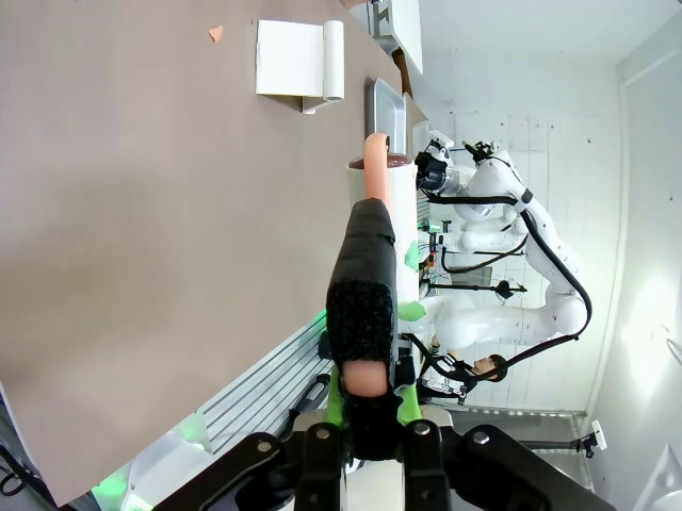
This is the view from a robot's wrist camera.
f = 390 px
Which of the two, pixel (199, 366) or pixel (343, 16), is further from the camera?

pixel (343, 16)

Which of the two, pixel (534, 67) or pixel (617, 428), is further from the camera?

pixel (534, 67)

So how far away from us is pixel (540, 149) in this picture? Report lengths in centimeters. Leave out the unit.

319

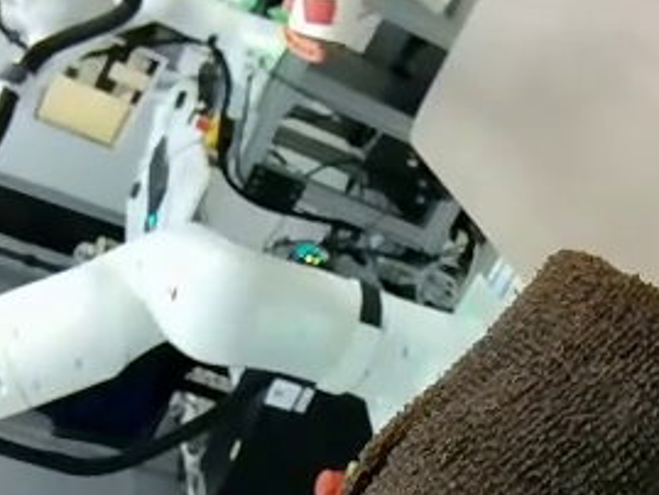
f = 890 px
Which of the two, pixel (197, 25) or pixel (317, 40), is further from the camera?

pixel (197, 25)

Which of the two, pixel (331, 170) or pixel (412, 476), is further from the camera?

pixel (331, 170)

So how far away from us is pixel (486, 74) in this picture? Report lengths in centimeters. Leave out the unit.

91

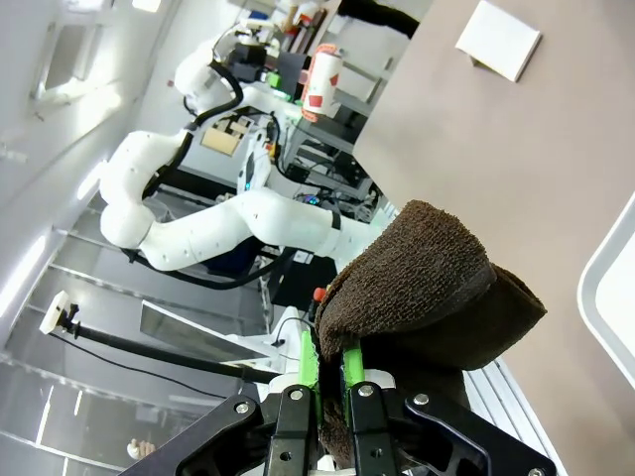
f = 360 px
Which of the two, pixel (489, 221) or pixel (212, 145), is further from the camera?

pixel (212, 145)

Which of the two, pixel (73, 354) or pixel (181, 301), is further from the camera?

pixel (181, 301)

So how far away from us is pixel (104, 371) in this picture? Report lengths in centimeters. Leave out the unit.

277

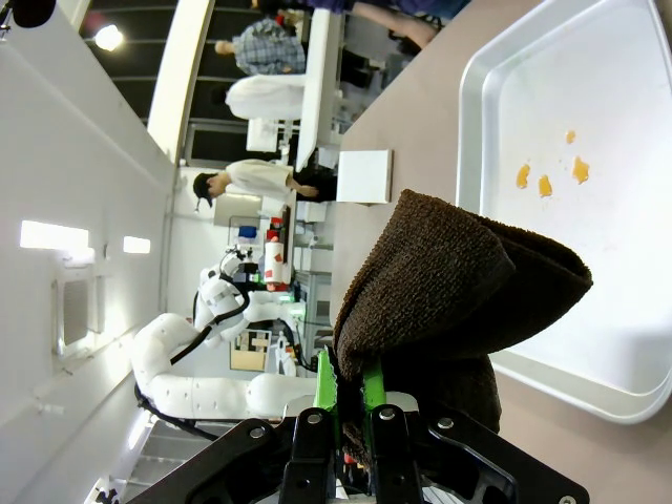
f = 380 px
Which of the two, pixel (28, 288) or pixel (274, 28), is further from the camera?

pixel (274, 28)

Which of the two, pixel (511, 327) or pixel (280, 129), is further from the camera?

pixel (280, 129)

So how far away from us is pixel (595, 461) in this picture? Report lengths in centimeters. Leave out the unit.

23

